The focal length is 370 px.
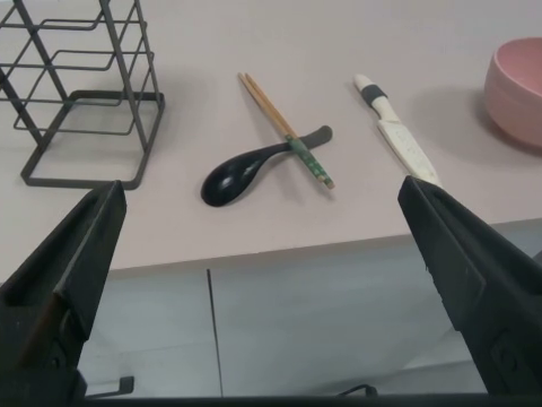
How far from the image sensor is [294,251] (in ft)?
1.077

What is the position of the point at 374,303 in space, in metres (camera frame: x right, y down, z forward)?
(0.138, 0.135, 0.515)

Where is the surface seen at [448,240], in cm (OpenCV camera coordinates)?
(4.6, 1.0, 10.2)

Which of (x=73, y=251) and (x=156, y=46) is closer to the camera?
(x=73, y=251)

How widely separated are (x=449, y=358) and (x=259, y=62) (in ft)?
3.163

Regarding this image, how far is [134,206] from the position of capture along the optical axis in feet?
1.115

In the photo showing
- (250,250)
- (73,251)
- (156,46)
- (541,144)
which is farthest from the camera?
(156,46)

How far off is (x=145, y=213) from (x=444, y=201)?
0.278m

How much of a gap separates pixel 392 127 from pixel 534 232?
193 mm

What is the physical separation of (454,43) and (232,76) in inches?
15.15

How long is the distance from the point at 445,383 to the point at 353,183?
35.88 inches

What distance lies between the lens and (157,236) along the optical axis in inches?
12.57

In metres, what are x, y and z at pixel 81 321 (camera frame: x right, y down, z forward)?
(-0.045, 0.028, 0.085)

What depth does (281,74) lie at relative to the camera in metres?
0.525

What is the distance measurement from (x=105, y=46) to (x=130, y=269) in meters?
0.405

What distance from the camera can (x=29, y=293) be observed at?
0.254ft

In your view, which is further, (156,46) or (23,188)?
(156,46)

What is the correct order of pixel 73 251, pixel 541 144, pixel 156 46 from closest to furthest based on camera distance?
1. pixel 73 251
2. pixel 541 144
3. pixel 156 46

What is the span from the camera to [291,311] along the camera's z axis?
47.8 cm

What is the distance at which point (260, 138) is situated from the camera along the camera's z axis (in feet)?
1.381

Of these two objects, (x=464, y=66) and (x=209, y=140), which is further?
(x=464, y=66)

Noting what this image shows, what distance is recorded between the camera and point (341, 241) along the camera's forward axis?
33.4 centimetres

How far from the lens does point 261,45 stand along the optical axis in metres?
0.581
